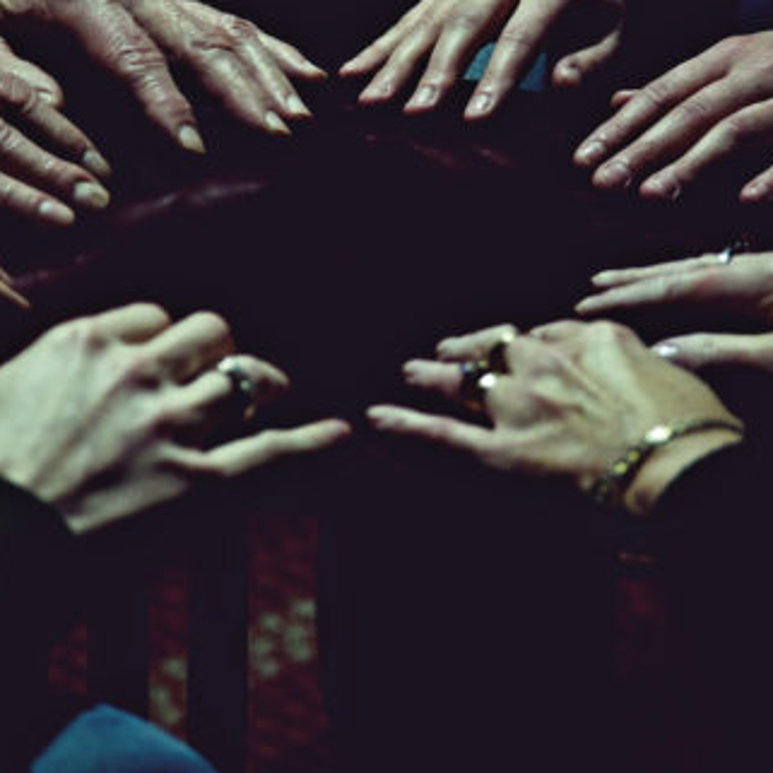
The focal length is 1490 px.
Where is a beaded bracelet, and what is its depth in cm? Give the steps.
Location: (644, 451)
Edges: (591, 492), (738, 422)
Size in pixels = sqrt((738 - 591)**2 + (492 - 422)**2) = 163 px
Physical size ~ 5.7 cm
Distance from the camera = focal length * physical size / size in pixels = 1490 * 5.7 / 163 = 52.1 cm
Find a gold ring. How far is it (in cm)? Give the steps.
Location: (239, 384)
Edges: (227, 357), (254, 415)
Size in pixels = sqrt((254 - 227)**2 + (415 - 357)**2) = 64 px
Physical size ~ 2.3 cm
Distance from the camera = focal length * physical size / size in pixels = 1490 * 2.3 / 64 = 53.5 cm
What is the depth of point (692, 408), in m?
0.53
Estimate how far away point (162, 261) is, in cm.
57.5
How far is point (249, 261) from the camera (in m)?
0.58
